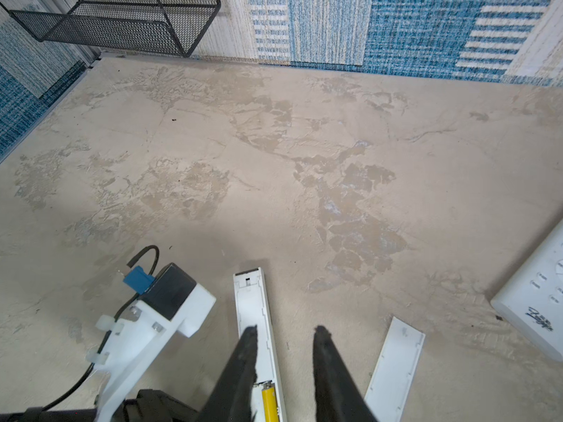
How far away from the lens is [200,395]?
22.3 centimetres

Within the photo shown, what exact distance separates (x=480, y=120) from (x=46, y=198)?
0.631 m

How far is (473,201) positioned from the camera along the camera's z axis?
0.266 m

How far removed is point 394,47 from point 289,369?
1.463 feet

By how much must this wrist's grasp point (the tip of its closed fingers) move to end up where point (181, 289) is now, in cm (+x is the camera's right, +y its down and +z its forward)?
(-7.5, 0.5, 8.3)

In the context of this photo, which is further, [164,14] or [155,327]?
[164,14]

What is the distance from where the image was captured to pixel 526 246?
237 mm

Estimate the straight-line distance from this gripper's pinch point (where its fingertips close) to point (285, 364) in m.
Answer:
0.155

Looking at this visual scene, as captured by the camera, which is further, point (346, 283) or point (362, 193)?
point (362, 193)

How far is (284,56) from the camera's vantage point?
1.449ft

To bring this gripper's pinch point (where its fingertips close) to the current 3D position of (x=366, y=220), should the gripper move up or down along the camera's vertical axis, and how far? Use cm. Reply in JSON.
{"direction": "up", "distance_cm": 3.9}

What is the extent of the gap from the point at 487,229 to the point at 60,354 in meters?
0.474

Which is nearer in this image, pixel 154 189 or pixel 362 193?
pixel 362 193

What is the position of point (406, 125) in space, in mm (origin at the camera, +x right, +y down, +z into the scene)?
(175, -112, 327)

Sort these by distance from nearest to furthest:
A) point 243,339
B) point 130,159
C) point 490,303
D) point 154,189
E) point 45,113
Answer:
point 243,339, point 490,303, point 154,189, point 130,159, point 45,113

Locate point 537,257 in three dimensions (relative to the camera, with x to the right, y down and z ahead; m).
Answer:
(0.241, 0.041, 0.220)

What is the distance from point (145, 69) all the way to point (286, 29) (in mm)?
299

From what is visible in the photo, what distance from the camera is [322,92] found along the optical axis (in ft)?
1.252

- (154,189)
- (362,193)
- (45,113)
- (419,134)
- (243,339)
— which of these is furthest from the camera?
(45,113)

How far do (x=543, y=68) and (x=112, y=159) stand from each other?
65.7 centimetres

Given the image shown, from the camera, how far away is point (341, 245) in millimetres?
265

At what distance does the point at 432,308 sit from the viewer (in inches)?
8.89

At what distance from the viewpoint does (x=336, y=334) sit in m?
0.228

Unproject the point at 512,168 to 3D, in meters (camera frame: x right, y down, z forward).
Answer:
(0.274, -0.047, 0.277)

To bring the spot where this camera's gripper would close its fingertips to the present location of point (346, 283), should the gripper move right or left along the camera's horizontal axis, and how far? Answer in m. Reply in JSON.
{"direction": "right", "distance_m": 0.067}

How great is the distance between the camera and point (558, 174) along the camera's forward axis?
26.5 centimetres

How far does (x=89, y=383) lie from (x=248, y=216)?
22.3cm
